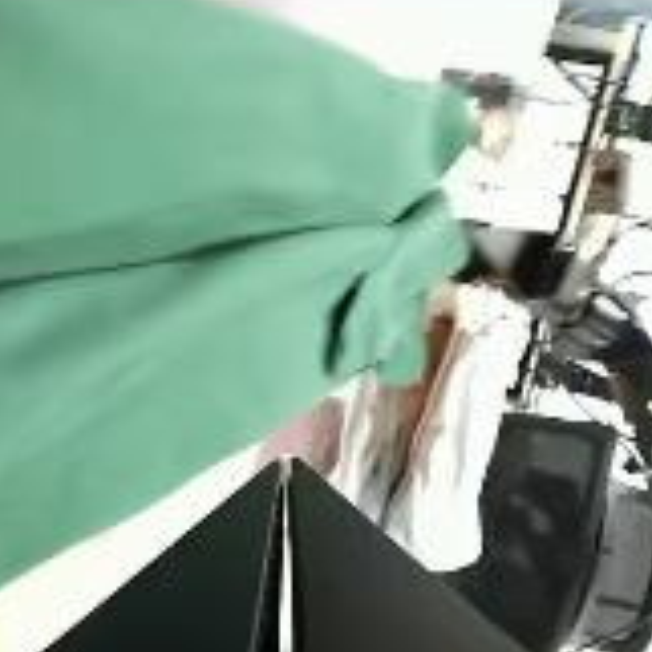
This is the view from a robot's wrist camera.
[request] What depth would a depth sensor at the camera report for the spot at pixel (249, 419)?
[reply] 18.3 inches.
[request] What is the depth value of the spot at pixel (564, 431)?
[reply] 73.6 inches.
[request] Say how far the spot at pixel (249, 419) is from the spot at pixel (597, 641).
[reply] 64.5 inches.
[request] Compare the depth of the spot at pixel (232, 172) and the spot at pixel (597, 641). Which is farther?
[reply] The spot at pixel (597, 641).
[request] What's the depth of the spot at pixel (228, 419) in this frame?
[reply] 17.4 inches.
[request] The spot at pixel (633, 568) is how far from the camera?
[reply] 74.5 inches.
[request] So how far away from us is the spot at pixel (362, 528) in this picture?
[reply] 5.5 inches.
